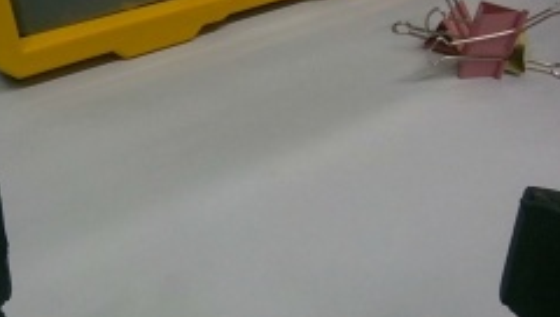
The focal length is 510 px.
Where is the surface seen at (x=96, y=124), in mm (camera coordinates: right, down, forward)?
(-97, -18, 260)

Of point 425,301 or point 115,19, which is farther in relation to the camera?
point 115,19

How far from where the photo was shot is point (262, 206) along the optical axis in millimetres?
230

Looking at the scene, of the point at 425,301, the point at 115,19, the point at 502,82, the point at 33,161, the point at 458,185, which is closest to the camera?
the point at 425,301

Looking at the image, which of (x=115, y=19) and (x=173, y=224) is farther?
(x=115, y=19)

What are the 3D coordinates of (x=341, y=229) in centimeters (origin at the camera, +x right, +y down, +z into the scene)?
(2.6, 3.1, 22.4)

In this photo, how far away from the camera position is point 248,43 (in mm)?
341

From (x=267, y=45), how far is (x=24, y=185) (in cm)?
18.4

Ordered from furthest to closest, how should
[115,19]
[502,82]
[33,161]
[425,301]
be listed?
1. [502,82]
2. [115,19]
3. [33,161]
4. [425,301]

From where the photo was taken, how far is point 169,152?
0.25 m

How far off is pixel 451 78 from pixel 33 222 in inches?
10.11

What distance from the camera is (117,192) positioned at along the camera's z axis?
0.738 ft

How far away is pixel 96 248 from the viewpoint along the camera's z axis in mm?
200

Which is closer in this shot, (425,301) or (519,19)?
(425,301)

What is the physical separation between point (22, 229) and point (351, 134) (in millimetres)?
170

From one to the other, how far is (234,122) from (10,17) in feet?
0.43

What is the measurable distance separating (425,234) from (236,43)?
18.1cm

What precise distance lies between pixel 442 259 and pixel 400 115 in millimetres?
102

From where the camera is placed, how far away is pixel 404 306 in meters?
0.20

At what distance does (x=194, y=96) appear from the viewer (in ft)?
0.95

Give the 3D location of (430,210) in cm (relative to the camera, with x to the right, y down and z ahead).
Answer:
(6.7, 2.4, 24.0)

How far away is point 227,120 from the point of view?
0.28m

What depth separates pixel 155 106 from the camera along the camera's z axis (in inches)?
10.97
